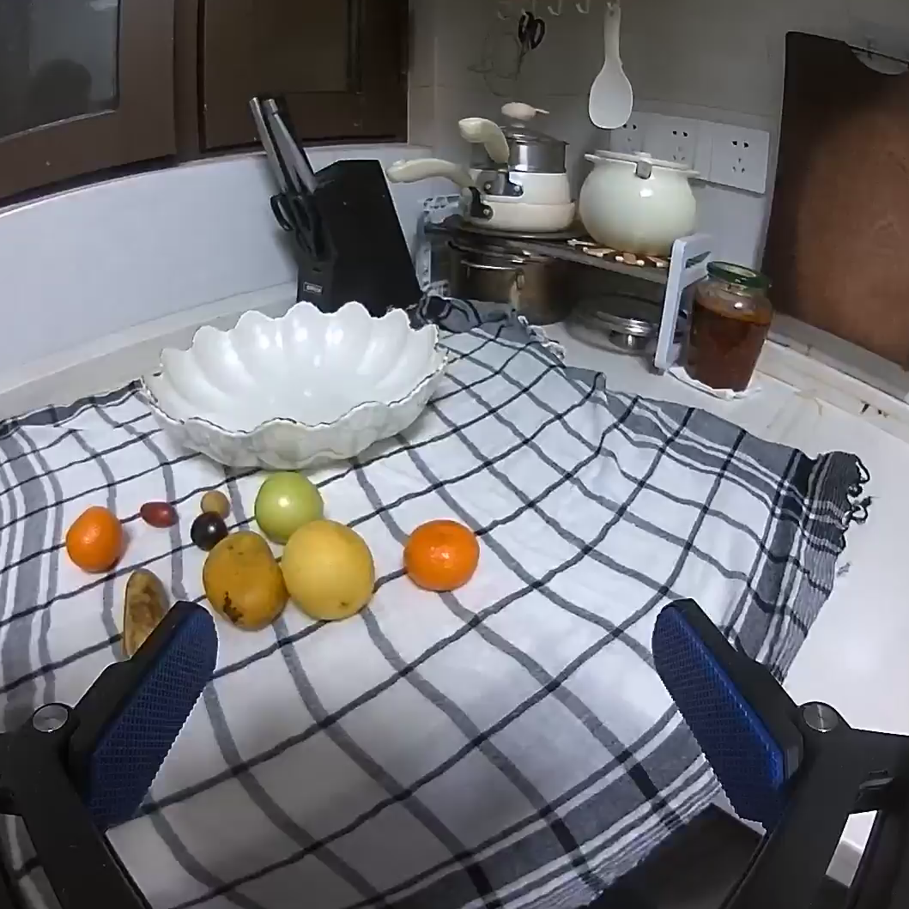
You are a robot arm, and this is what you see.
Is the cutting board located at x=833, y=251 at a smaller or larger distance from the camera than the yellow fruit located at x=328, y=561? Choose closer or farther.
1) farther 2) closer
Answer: 1) farther
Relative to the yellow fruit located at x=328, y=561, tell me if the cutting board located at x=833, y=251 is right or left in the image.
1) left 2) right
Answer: 2) right
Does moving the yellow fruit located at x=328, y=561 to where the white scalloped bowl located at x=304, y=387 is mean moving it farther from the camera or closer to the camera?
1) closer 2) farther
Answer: 2) farther
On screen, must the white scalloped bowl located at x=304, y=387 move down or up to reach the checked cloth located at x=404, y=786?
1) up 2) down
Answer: 2) down
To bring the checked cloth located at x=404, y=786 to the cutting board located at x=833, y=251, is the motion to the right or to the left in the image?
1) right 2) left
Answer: 1) right
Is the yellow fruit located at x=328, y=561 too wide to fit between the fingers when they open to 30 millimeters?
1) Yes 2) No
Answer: 1) Yes
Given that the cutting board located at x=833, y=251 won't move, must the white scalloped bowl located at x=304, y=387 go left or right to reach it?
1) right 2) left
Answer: 1) right
